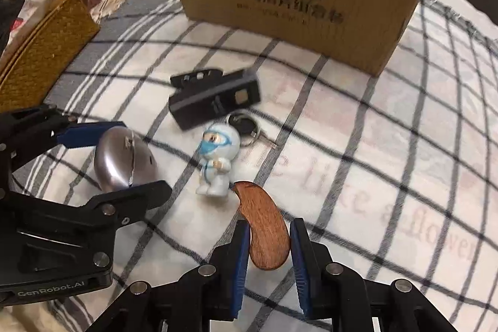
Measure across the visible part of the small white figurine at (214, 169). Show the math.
True span ≈ 4.9 cm
Edges: (209, 196), (224, 123)
Apparent span = sqrt((224 - 209)^2 + (196 - 123)^2) = 75 px
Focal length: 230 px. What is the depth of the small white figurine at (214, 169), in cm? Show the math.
Depth = focal length * true span / apparent span = 230 * 4.9 / 75 = 15.0 cm
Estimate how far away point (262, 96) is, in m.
0.184
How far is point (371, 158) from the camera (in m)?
0.164
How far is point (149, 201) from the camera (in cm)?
11.7
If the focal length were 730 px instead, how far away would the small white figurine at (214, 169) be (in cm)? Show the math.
Depth = focal length * true span / apparent span = 730 * 4.9 / 75 = 47.7 cm
